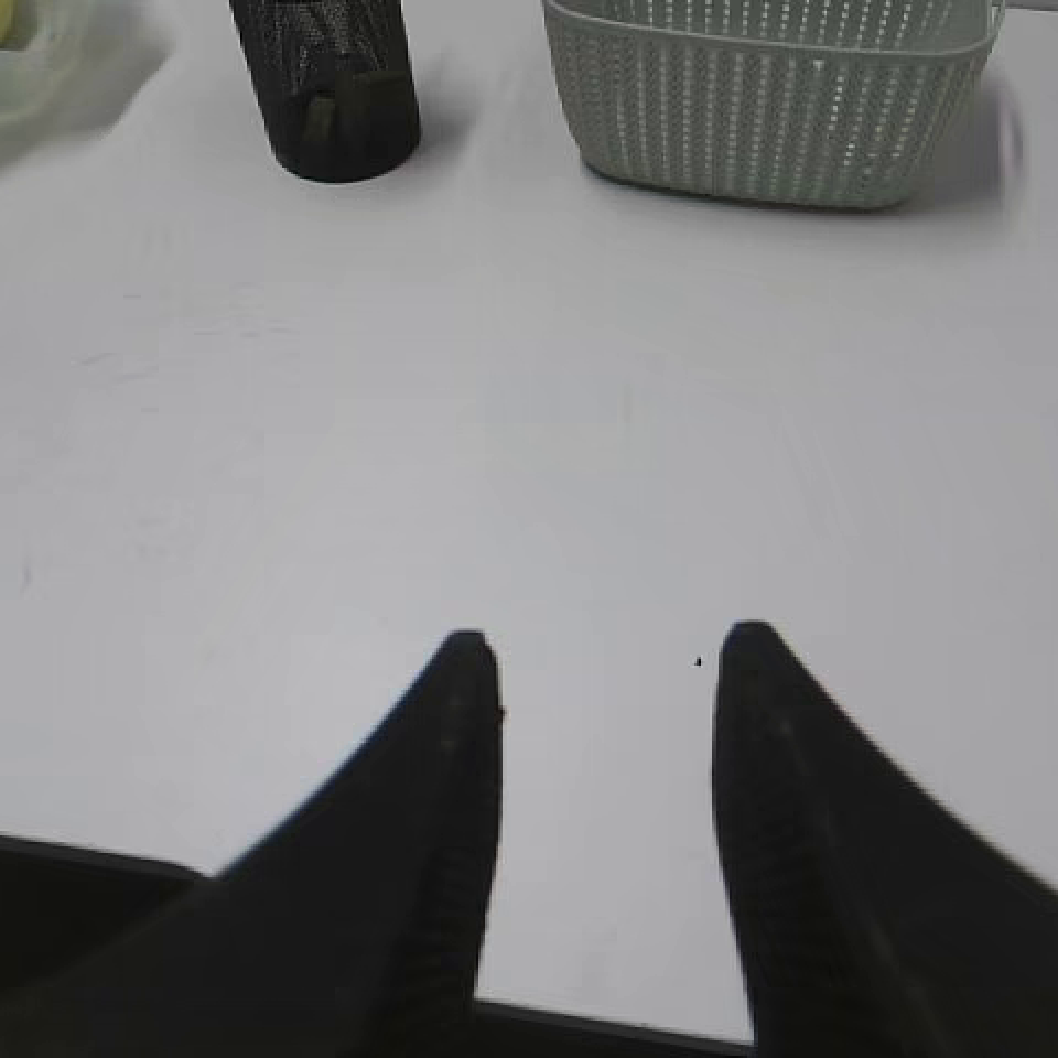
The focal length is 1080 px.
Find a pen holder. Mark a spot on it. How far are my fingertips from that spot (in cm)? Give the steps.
Where the fingertips would meet: pixel (611, 715), depth ≈ 12.1 cm
Pen holder: pixel (325, 84), depth ≈ 49.4 cm
Forward = object depth - fingertip depth = 49.4 - 12.1 = 37.3 cm
Right of the fingertips ≈ -13.4 cm
Down from the fingertips ≈ -20.9 cm
Straight-line distance = √(forward² + right² + down²) = √(37.3² + (-13.4)² + (-20.9)²) = 44.8 cm
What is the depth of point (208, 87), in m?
0.577
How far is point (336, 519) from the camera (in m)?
0.406
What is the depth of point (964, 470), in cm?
41.9
